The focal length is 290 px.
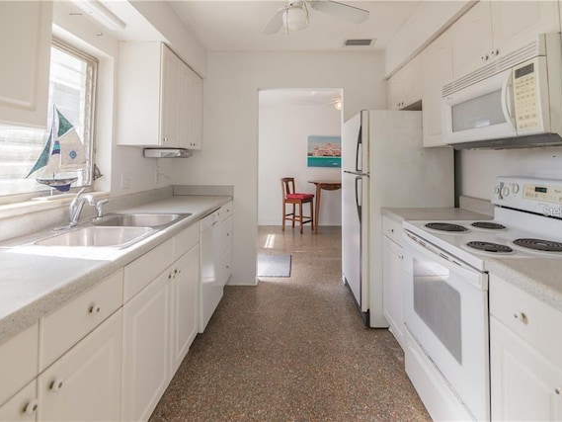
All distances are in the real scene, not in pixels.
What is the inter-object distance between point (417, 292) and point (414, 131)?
1257 mm

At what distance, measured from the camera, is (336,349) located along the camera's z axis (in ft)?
6.63

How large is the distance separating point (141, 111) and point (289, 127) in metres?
4.48

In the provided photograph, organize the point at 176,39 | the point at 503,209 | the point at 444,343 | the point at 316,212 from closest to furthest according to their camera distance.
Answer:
the point at 444,343, the point at 503,209, the point at 176,39, the point at 316,212

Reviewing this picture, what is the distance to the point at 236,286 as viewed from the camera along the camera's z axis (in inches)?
124

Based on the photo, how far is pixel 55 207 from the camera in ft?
5.21

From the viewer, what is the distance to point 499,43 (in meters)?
1.39

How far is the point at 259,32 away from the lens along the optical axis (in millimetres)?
2667

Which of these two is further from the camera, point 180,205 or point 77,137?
point 180,205

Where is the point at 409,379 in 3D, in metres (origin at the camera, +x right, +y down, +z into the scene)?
(0.76, 0.99, 1.70)

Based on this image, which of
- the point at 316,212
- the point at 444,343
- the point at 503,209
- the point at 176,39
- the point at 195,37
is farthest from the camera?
the point at 316,212

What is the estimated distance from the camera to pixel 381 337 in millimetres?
2170

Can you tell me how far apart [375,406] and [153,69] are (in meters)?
2.66

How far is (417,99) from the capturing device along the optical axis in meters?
2.36

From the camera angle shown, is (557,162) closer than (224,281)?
Yes

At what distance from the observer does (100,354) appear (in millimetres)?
953

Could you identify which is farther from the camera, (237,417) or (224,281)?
(224,281)

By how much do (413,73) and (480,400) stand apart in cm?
234

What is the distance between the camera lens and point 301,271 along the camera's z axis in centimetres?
362

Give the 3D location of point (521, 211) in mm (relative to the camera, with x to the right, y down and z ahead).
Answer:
(1278, 0, 1530)

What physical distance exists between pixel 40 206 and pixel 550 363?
2.14 m

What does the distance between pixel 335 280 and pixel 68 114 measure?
2.84 m

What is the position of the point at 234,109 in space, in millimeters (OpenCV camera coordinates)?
(-502, -1101, 3138)
